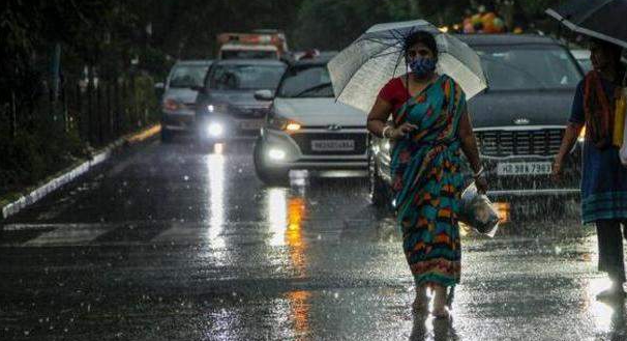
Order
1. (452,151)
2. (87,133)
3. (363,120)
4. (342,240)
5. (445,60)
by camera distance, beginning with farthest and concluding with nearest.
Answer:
(87,133), (363,120), (342,240), (445,60), (452,151)

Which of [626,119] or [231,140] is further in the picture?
[231,140]

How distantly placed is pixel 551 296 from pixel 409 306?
991 mm

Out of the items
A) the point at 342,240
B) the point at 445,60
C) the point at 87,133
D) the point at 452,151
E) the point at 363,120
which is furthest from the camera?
the point at 87,133

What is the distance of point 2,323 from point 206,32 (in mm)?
63848

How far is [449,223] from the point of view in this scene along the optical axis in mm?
9356

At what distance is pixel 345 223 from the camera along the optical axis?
16.2 metres

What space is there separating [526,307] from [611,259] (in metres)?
0.64

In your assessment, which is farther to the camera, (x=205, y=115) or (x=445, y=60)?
(x=205, y=115)

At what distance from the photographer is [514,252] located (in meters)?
12.9

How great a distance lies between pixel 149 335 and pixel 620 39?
331 centimetres

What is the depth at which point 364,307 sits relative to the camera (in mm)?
9956

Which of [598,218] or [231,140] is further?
[231,140]

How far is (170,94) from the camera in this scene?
36.0m

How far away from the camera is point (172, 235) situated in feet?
49.9

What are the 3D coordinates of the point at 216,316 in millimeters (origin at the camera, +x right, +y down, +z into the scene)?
(-596, 900, 9722)

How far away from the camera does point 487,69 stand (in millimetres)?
18446

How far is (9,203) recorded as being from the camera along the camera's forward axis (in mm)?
18890

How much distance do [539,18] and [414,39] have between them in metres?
63.6

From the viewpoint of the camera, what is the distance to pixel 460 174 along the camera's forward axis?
9577 millimetres

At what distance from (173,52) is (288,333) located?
199 ft

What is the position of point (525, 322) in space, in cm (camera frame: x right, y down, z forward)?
(123, 89, 914)

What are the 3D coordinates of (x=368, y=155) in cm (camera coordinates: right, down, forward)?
(67, -18, 1902)
